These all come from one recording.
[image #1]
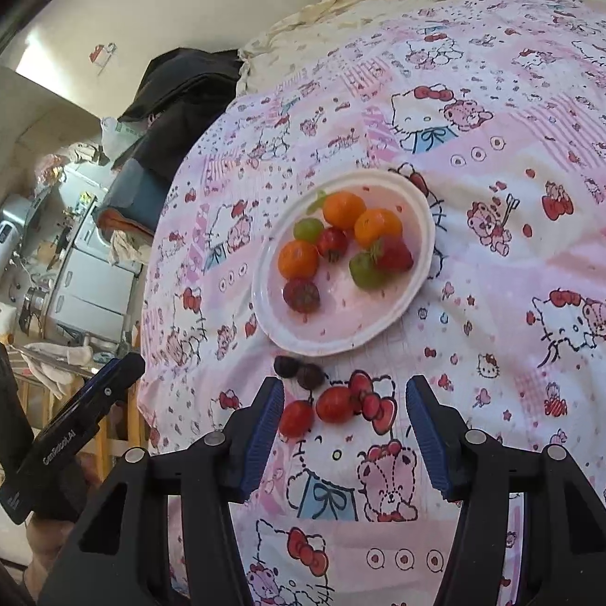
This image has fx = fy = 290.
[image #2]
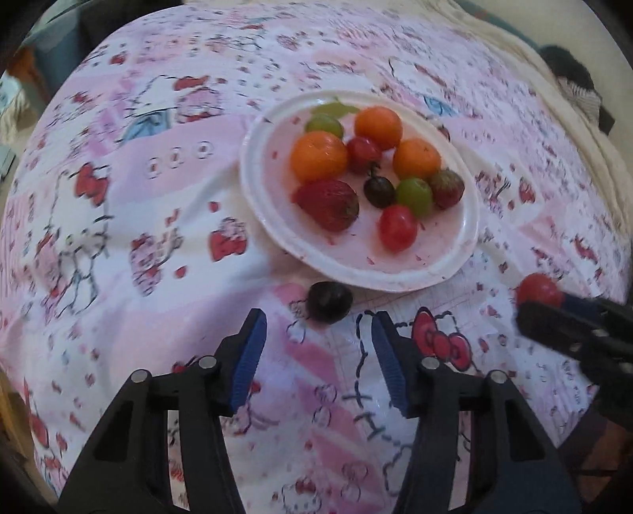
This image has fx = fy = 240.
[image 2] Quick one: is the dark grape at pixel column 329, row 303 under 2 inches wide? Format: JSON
{"answer": true}
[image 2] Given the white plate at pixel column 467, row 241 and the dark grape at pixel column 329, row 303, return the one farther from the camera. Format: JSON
{"answer": "white plate"}
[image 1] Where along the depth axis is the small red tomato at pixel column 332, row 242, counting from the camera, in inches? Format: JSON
{"answer_in": 10.7}
